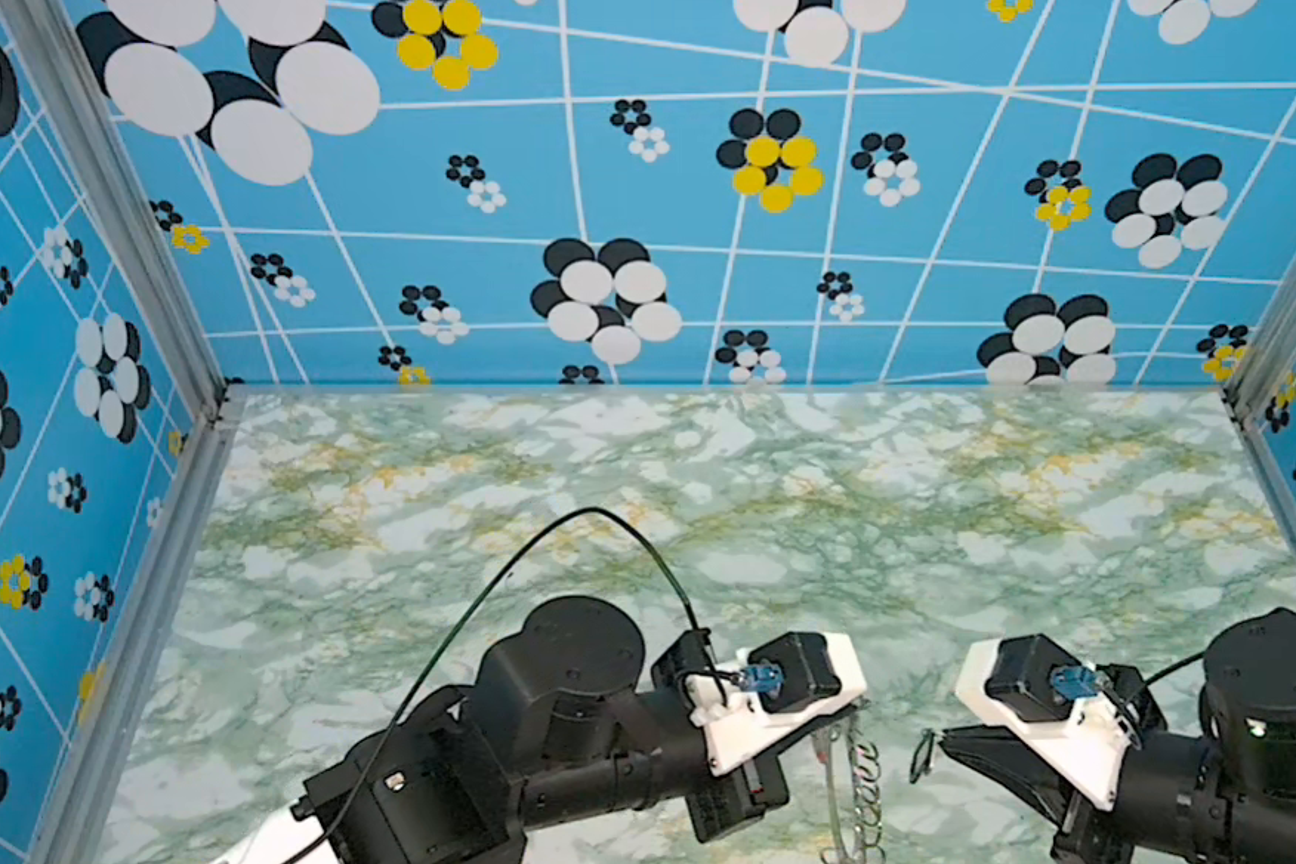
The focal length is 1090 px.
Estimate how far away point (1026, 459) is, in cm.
116.3
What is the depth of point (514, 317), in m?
1.188
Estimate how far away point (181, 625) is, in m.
1.036
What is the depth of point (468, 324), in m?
1.207
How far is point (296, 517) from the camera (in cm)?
112.0
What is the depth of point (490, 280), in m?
1.156
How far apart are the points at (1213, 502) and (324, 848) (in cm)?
97.8
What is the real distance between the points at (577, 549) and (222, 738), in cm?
36.5
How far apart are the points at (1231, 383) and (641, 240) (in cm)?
69.4
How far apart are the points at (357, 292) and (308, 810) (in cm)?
78.7
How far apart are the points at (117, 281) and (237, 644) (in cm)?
38.5
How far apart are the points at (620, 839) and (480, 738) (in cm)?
45.0
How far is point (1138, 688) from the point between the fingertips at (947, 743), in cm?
10.8
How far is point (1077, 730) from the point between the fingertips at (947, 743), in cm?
13.2
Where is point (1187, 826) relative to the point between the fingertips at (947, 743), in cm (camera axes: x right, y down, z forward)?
7.8, 1.0, -11.6
